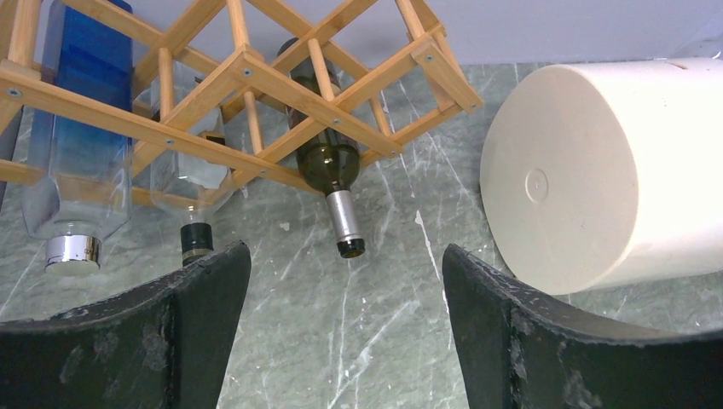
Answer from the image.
Prompt: With respect to the TCP, which is closer, the wine rack at column 259, row 80 or the green wine bottle at column 327, row 157?
Response: The wine rack.

